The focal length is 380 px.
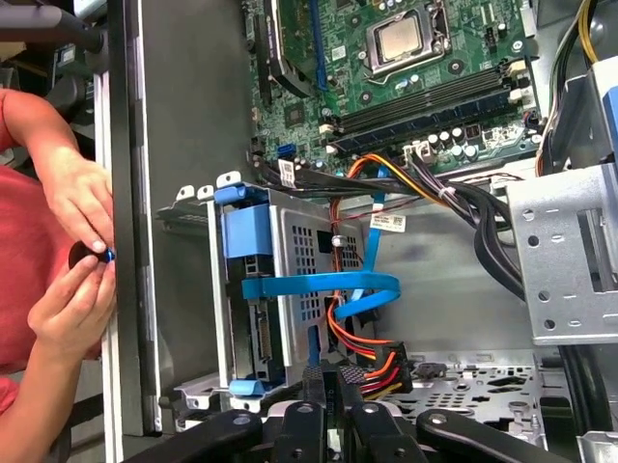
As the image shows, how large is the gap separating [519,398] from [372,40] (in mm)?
295

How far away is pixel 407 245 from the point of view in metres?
0.327

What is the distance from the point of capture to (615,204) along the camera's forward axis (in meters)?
0.129

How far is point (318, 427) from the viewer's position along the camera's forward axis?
0.339ft

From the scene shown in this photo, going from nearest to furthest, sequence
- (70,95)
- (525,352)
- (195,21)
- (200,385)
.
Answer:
(200,385) < (525,352) < (195,21) < (70,95)

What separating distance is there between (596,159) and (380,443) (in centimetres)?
14.5

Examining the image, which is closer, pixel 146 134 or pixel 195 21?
pixel 146 134

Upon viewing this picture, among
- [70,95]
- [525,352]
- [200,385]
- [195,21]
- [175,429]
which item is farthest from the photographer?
[70,95]

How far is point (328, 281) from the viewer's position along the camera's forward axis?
6.57 inches

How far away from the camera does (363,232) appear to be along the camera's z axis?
0.324 meters

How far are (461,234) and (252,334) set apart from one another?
190mm

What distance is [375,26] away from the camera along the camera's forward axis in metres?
0.330

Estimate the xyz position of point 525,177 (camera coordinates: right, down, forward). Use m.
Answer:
(0.159, -0.044, 0.277)

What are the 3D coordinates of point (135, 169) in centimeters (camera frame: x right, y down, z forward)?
(-10.8, -4.3, 23.9)

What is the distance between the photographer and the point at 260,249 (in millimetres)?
209

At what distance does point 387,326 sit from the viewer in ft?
1.079

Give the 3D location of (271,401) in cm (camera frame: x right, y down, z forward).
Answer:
(-1.8, 8.4, 19.5)

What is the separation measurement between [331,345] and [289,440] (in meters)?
0.158

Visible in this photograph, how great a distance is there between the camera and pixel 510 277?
0.575ft

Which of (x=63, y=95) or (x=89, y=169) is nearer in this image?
(x=89, y=169)

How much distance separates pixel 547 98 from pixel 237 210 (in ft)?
0.773

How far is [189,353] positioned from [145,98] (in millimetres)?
171
